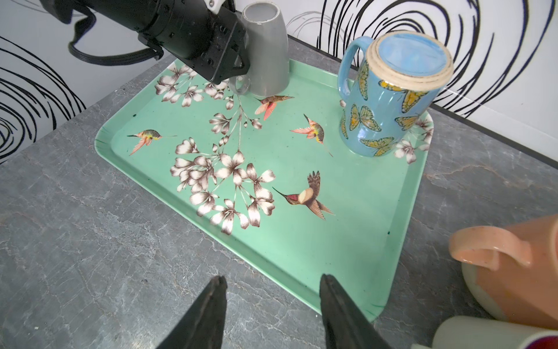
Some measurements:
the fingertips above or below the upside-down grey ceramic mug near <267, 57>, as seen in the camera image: below
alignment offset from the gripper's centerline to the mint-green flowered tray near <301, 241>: 3.7 centimetres right; 8.7 centimetres down
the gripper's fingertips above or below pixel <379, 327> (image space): above
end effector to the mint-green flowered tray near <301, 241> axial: 11.3 centimetres
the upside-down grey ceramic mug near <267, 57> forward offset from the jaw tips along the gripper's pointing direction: 26.6 centimetres
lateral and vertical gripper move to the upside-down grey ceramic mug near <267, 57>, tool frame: 0.3 centimetres left; 10.0 centimetres up
